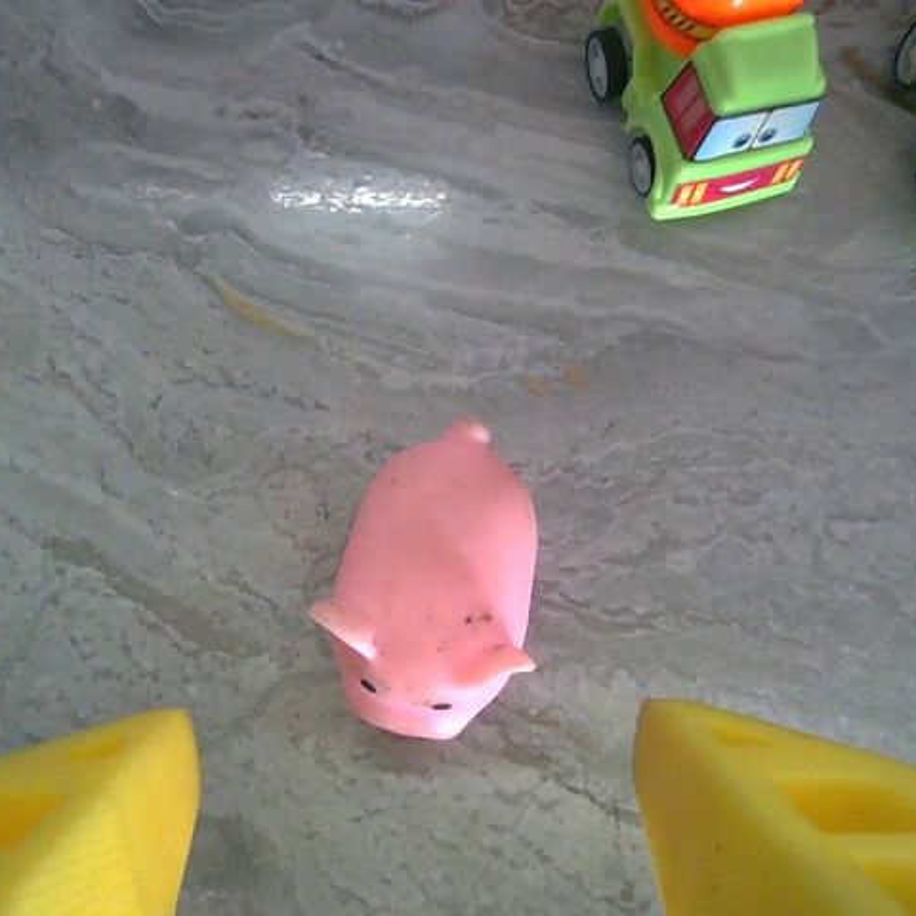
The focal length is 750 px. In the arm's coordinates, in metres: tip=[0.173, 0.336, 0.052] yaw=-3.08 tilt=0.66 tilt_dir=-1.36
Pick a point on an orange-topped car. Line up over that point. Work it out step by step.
Orange-topped car: pixel (712, 96)
Where the gripper would land: (429, 722)
Gap right in the picture ≈ 0.048 m
Gap up in the picture ≈ 0.096 m
Picture right, in the arm's axes = (cos(yaw), sin(yaw)) = (cos(-3.08), sin(-3.08)) = (-0.998, -0.062)
Picture up, in the arm's axes = (-sin(yaw), cos(yaw)) = (0.062, -0.998)
Move = gap right · picture right + gap up · picture up = 0.048 · (-0.998, -0.062) + 0.096 · (0.062, -0.998) = (-0.042, -0.099) m
Target = tip + move = (0.173, 0.336) + (-0.042, -0.099) = (0.131, 0.237) m
Length of the move = √((-0.042)² + (-0.099)²) = 0.108 m
Lined up to begin with (within 0.02 m)? 0.108 ≥ 0.02, so no
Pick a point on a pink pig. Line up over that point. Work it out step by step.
Pink pig: pixel (436, 588)
Where the gripper would land: (429, 722)
Gap right in the picture ≈ 0.001 m
Gap up in the picture ≈ 0.020 m
Picture right, in the arm's axes = (cos(yaw), sin(yaw)) = (cos(-3.08), sin(-3.08)) = (-0.998, -0.062)
Picture up, in the arm's axes = (-sin(yaw), cos(yaw)) = (0.062, -0.998)
Move = gap right · picture right + gap up · picture up = 0.001 · (-0.998, -0.062) + 0.020 · (0.062, -0.998) = (0.000, -0.020) m
Target = tip + move = (0.173, 0.336) + (0.000, -0.020) = (0.173, 0.316) m
Length of the move = √(0.000² + (-0.020)²) = 0.02000 m
Lined up to begin with (within 0.02 m)? 0.02000 ≥ 0.02, so no
